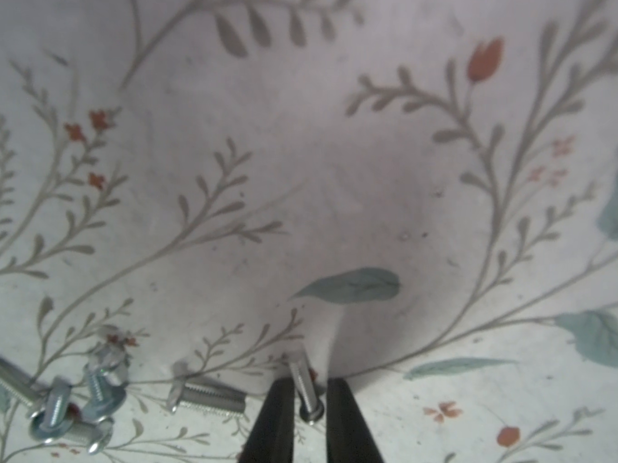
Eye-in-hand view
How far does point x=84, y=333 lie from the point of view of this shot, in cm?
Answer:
About 9.2 cm.
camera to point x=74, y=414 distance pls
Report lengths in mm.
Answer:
Roughly 111 mm from the viewpoint.
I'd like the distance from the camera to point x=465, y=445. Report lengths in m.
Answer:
Looks like 0.108 m.
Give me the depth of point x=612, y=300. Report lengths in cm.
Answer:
About 7.5 cm.
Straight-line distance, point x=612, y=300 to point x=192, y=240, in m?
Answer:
~0.103 m
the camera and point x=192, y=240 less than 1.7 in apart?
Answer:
no
